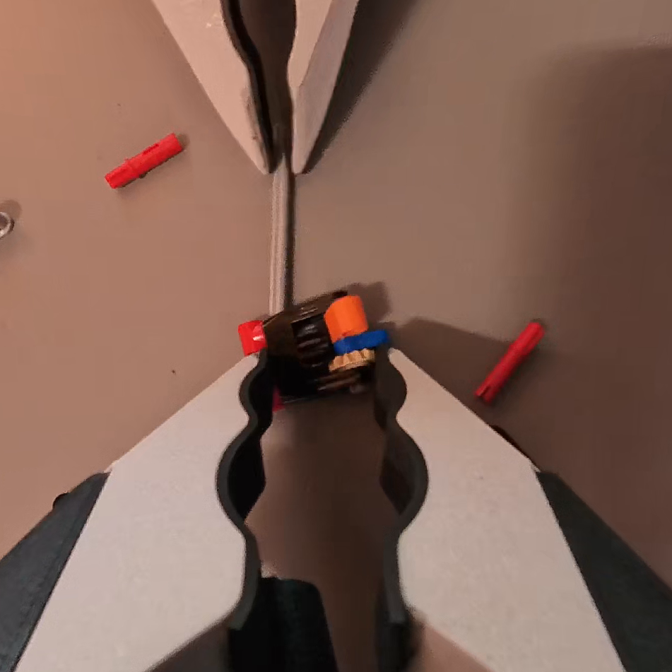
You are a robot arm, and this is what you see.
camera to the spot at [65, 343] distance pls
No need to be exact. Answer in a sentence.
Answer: The range from the camera to the spot at [65, 343] is 16 cm.
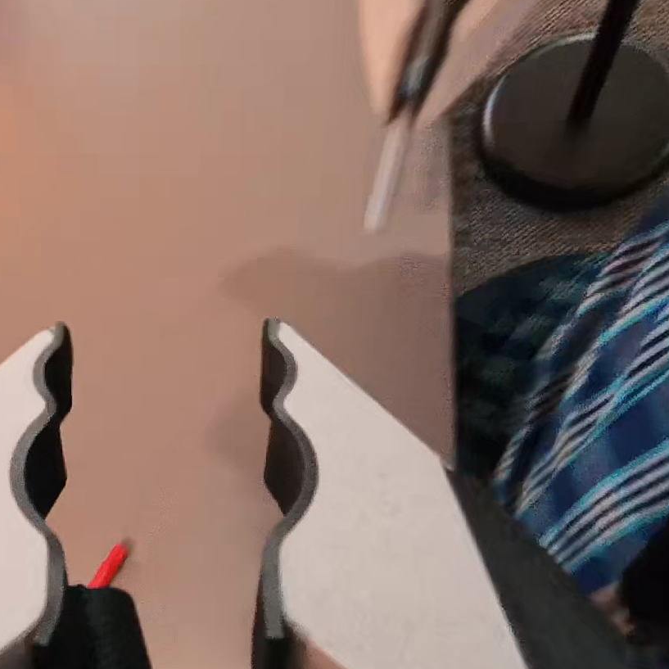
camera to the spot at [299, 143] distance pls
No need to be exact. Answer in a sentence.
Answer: The range from the camera to the spot at [299, 143] is 22 cm.
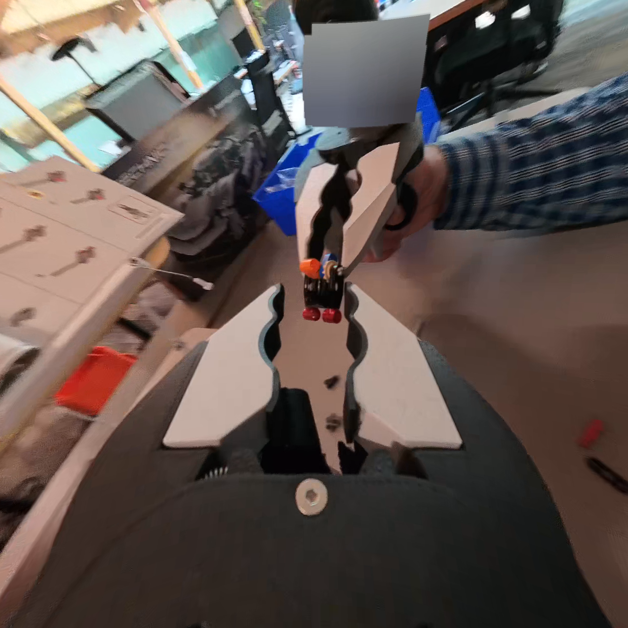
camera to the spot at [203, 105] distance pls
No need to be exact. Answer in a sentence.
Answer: The range from the camera to the spot at [203, 105] is 49 cm.
